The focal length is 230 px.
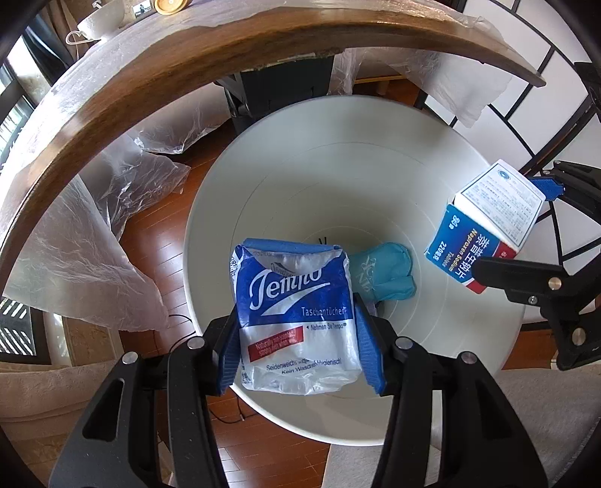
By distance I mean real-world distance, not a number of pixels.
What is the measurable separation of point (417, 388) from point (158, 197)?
752mm

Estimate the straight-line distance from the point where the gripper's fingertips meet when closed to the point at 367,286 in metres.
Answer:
0.219

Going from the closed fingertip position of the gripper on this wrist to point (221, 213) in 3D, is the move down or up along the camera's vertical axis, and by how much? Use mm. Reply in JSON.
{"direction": "up", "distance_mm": 60}

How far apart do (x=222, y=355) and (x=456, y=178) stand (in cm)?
25.2

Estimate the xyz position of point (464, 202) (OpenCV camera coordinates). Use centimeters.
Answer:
(8.2, -2.2, 9.2)

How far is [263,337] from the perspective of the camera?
0.090 meters

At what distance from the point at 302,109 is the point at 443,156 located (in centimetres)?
14.8

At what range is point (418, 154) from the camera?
0.207 m

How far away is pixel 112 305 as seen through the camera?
0.934 ft

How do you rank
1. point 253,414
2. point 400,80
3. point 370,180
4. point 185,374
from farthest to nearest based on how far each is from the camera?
point 400,80, point 253,414, point 370,180, point 185,374

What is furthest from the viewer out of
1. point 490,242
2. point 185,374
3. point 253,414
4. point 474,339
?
point 253,414

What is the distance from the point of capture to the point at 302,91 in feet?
0.546

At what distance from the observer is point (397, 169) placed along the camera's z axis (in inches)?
9.27

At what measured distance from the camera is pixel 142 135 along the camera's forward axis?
45.2 centimetres

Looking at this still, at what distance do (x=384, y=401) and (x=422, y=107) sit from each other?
1475 mm

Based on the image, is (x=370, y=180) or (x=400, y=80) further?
(x=400, y=80)

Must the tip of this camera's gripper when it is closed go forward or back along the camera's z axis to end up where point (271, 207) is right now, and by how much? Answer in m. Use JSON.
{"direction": "forward", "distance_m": 0.101}

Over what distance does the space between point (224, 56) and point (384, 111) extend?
0.171 meters

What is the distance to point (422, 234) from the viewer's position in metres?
0.276

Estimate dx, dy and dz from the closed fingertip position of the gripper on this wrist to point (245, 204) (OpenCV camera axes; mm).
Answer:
(-47, -72, 71)

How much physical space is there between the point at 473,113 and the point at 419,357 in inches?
17.69

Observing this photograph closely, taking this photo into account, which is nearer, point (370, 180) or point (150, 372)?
point (150, 372)

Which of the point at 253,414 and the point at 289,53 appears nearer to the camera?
the point at 289,53

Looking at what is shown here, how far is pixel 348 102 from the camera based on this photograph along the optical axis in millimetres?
174

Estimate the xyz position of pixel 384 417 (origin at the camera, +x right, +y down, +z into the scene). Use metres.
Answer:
(0.058, 0.116, 0.117)

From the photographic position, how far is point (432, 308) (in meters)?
0.253

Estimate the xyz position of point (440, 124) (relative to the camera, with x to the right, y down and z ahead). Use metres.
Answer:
(0.135, -0.116, 0.168)
